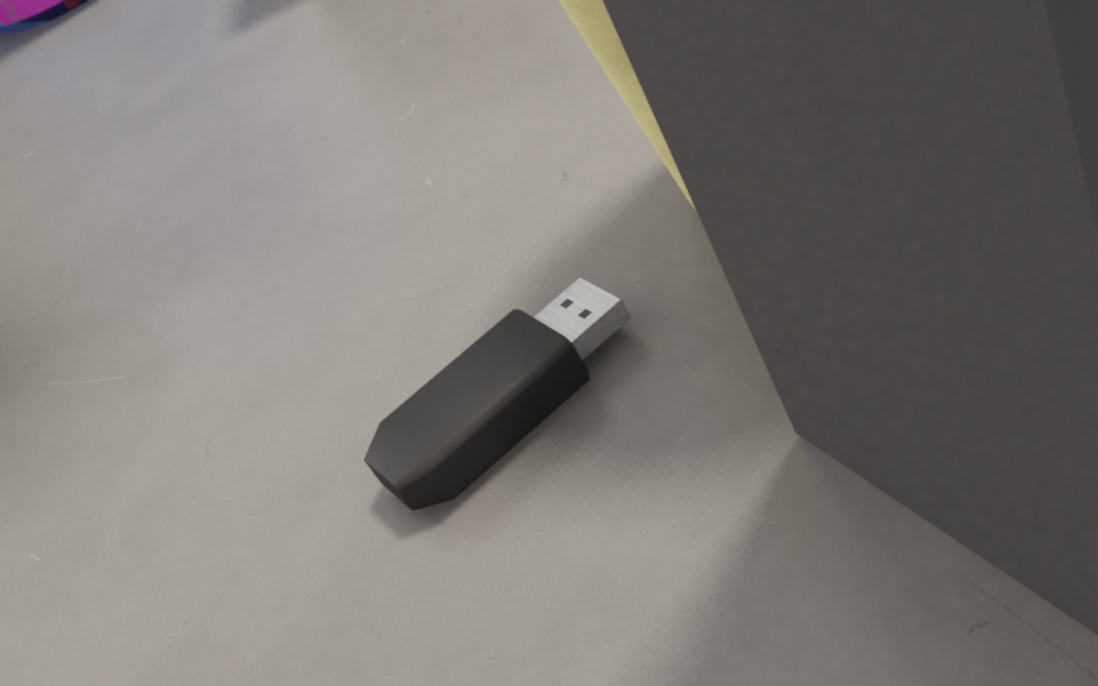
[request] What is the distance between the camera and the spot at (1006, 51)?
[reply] 10.8 centimeters
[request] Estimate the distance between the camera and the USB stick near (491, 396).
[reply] 22.7 centimeters
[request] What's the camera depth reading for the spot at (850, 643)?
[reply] 17.9 centimeters
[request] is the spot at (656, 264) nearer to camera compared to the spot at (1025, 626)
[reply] No
